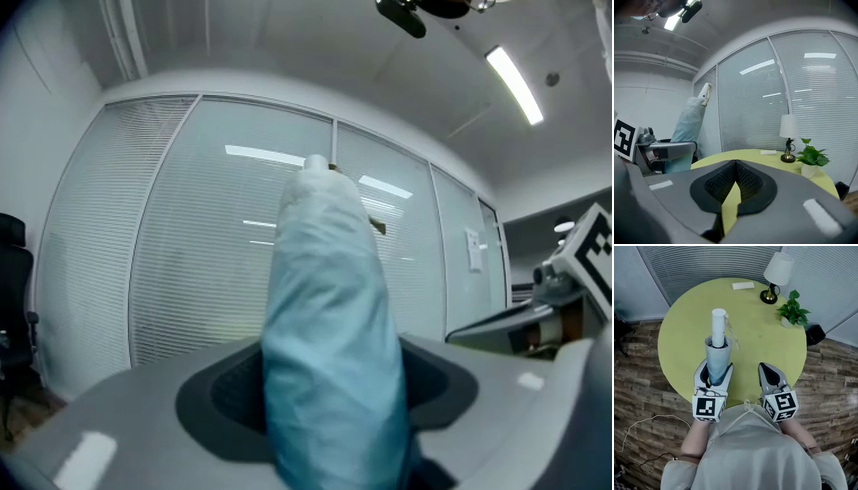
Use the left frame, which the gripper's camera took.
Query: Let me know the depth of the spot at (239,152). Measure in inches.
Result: ~39 in
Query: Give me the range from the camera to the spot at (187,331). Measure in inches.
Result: ~28 in
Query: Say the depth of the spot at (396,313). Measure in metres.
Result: ~0.99 m
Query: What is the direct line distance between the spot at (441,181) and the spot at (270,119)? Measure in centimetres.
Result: ~178 cm
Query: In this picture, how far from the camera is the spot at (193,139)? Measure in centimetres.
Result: ~93 cm
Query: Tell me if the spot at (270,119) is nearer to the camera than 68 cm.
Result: no
